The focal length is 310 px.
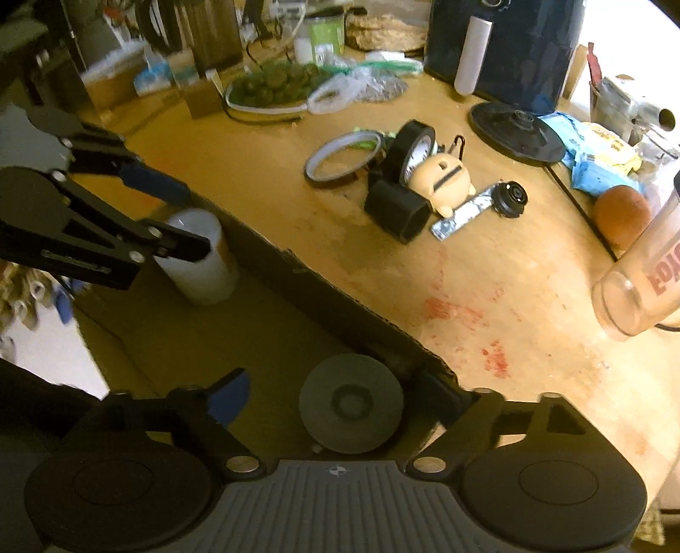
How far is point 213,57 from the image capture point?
0.483 meters

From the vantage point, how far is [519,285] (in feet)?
0.835

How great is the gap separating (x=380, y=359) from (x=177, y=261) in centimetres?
14.9

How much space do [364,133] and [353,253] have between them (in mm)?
145

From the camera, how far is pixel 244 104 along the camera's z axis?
39.9 cm

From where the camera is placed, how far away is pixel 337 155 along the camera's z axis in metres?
0.341

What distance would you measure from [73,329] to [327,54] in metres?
1.431

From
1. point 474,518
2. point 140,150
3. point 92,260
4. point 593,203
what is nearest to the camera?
point 474,518

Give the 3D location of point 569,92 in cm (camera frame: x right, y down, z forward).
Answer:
(53.4, -46.8, 46.7)

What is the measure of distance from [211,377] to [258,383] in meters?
0.038

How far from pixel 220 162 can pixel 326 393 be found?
12.16 inches

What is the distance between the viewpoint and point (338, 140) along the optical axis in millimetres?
325

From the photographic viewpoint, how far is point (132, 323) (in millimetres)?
239

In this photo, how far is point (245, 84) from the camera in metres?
0.388

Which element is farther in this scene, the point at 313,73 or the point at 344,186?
the point at 313,73

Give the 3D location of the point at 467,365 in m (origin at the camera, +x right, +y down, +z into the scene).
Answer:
(0.099, 0.052, 0.224)

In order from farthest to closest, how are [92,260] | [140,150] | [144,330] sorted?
1. [140,150]
2. [144,330]
3. [92,260]

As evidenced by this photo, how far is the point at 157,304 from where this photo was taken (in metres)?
0.248

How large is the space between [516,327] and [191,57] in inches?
26.53

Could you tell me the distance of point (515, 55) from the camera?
12.44 inches

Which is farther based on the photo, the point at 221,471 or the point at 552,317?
the point at 552,317

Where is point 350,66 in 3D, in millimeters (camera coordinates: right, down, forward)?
(23, -372, 419)
